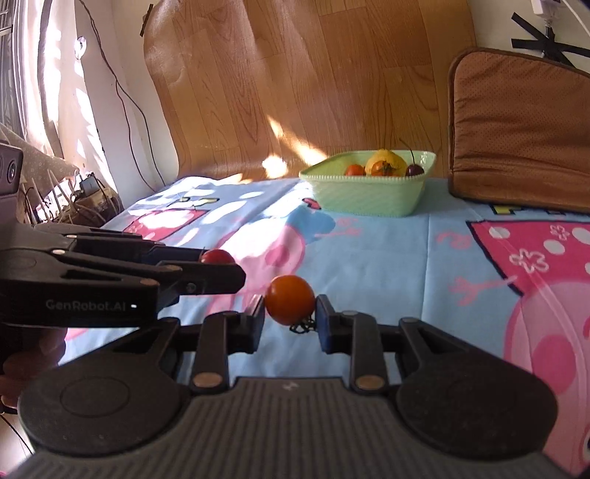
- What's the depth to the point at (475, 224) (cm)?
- The depth is 25.3 cm.
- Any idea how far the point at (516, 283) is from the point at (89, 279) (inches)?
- Approximately 10.7 in.
